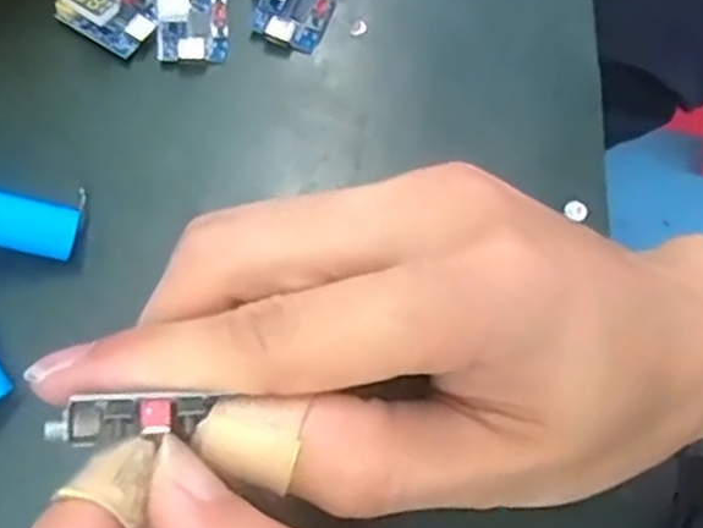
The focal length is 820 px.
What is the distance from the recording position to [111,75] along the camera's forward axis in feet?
0.814

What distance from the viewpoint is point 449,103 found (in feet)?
0.837

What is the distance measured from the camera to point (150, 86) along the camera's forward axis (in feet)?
0.810

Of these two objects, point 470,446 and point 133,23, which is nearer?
point 470,446

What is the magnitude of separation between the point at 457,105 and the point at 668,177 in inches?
36.44

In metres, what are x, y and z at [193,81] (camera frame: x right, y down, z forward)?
(-0.048, -0.056, 0.249)

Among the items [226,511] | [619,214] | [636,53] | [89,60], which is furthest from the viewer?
[619,214]

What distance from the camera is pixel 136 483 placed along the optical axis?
0.129m

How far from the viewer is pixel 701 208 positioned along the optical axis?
1085 millimetres

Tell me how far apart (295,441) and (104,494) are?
0.107ft

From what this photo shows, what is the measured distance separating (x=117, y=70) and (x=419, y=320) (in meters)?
0.155

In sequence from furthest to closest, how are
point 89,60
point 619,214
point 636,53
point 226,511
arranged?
1. point 619,214
2. point 636,53
3. point 89,60
4. point 226,511

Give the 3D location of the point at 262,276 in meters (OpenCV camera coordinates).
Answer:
(-0.016, 0.002, 0.147)

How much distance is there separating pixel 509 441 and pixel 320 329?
43 millimetres

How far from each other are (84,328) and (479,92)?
0.138m

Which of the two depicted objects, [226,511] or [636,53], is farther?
[636,53]

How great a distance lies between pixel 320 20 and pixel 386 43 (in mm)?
22

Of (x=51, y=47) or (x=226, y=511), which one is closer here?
(x=226, y=511)

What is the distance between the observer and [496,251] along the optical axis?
0.140 meters

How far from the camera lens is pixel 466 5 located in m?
0.266

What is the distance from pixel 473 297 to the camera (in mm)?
139

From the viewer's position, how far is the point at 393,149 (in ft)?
0.810

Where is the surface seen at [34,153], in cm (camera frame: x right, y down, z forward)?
(-9.5, -3.3, 23.9)
